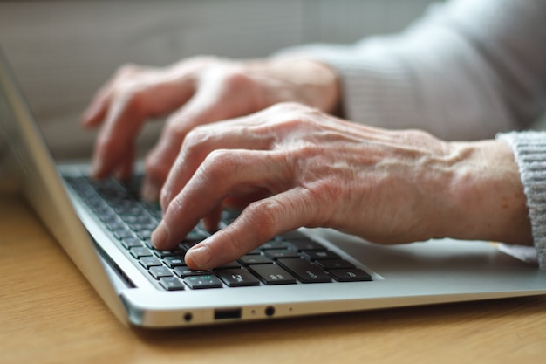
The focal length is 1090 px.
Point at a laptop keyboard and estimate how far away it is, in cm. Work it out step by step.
Pixel: (172, 265)
Edge pixels: (67, 182), (371, 278)
Size in pixels = √((371 − 67)² + (278 − 182)²) = 319 px
Real size ≈ 17.8 cm
Distance = focal length × real size / size in pixels = 1090 × 17.8 / 319 = 60.8 cm
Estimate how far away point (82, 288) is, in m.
0.60
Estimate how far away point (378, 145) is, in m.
0.65
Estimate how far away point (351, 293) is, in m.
0.56
